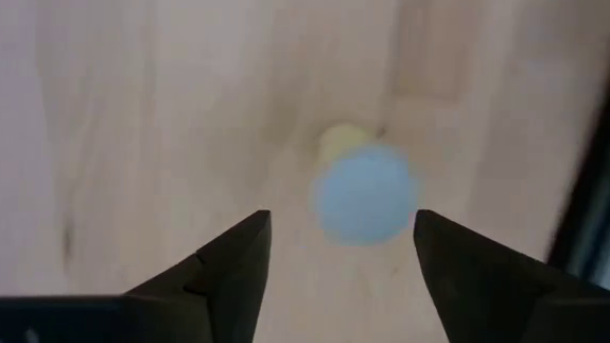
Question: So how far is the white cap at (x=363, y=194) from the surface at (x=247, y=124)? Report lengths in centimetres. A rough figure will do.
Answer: Approximately 7 centimeters.

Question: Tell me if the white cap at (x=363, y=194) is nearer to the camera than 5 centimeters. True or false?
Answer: False.

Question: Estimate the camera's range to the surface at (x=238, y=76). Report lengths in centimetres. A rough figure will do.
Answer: Approximately 14 centimeters.

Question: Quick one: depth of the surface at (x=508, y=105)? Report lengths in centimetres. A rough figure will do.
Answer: Approximately 15 centimeters.

